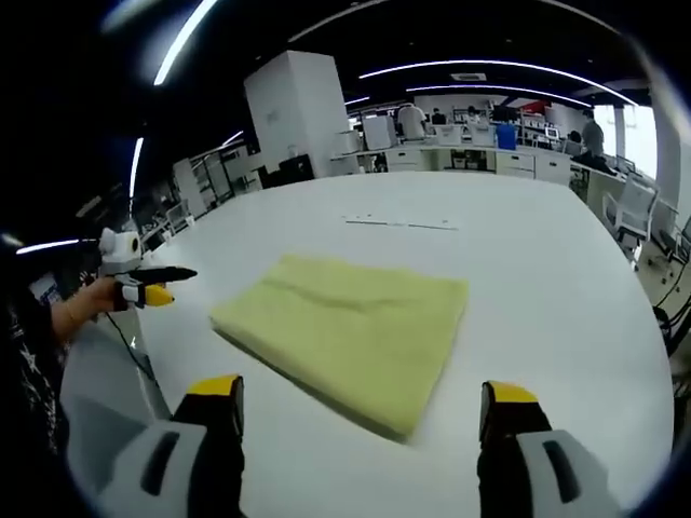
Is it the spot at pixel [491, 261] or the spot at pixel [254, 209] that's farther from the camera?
spot at pixel [254, 209]
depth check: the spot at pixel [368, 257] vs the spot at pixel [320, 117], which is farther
spot at pixel [320, 117]
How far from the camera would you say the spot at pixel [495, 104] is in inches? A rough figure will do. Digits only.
154
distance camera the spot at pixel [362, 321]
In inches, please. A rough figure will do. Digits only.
12
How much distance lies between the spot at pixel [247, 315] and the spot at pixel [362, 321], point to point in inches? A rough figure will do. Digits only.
8
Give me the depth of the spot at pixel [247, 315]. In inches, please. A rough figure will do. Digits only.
14
